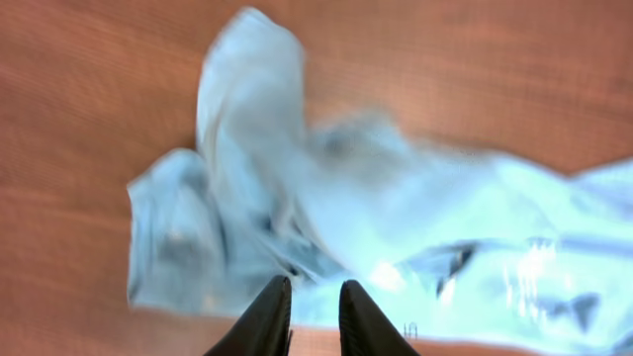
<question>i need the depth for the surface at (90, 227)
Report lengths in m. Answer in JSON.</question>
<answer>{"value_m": 0.291}</answer>
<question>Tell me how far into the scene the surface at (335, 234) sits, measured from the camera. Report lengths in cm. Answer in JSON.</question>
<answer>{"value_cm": 29.2}</answer>
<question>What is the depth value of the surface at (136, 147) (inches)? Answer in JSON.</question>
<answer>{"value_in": 11.5}</answer>
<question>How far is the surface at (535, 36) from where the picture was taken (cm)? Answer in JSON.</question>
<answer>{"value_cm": 31.7}</answer>
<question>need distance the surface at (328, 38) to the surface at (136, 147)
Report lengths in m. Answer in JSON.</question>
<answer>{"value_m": 0.204}</answer>
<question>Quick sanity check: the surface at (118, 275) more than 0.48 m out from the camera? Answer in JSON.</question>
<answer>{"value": false}</answer>
